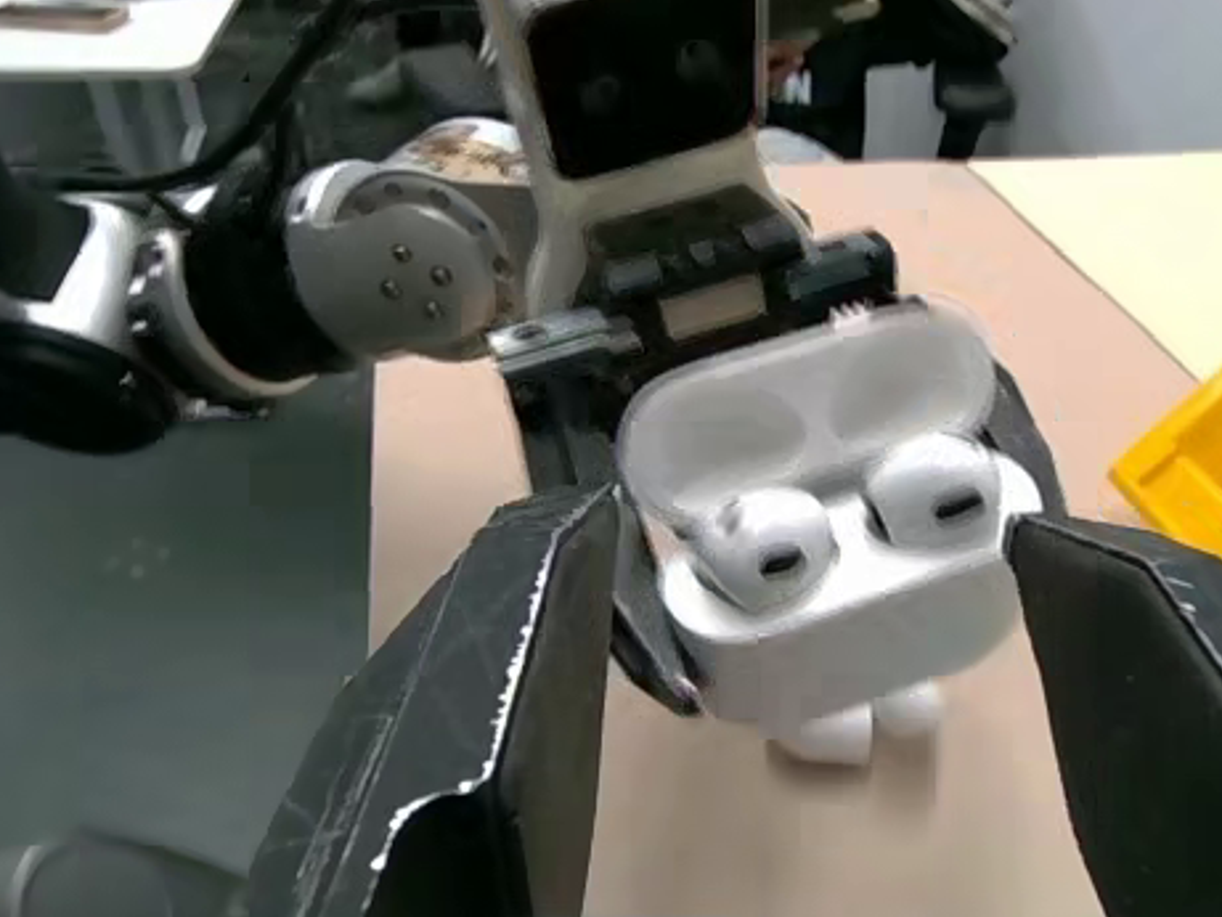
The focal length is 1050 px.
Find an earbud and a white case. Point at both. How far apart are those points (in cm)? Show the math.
Earbud: at (931, 491), depth ≈ 13.4 cm
White case: at (801, 409), depth ≈ 14.0 cm
Gap in the image plane ≈ 1.9 cm
Depth gap = 14.0 - 13.4 = 0.6 cm
Total distance = √(gap in the image plane² + depth gap²) = √(1.9² + 0.6²) = 2.0 cm
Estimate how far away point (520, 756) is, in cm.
6.0
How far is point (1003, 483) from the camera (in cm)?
15.0
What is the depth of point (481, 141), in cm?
28.3
